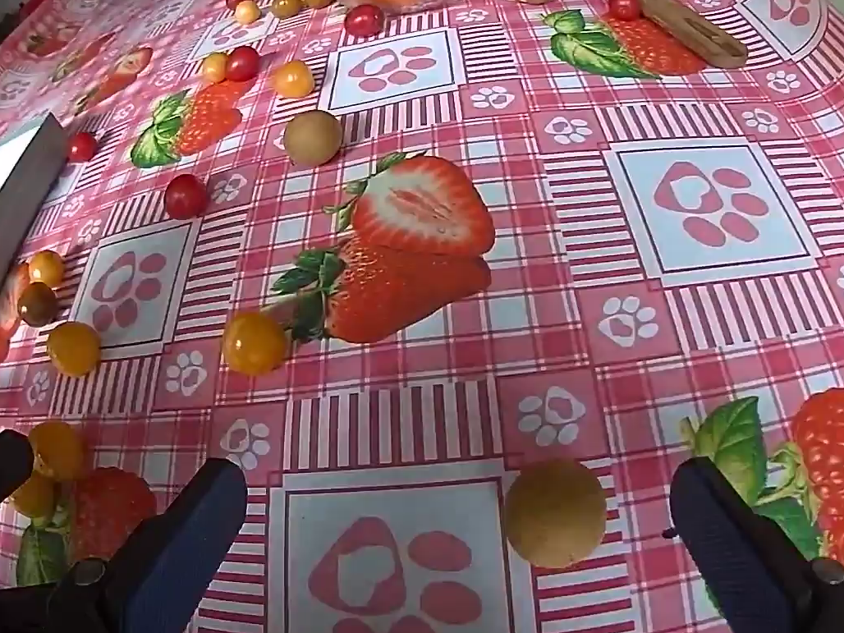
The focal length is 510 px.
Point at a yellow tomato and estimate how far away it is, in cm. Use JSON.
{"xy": [256, 346], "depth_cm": 15.1}
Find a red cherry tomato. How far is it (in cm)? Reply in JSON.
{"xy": [183, 197], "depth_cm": 19.4}
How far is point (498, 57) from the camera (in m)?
0.233
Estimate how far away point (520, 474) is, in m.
0.134
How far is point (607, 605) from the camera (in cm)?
11.1
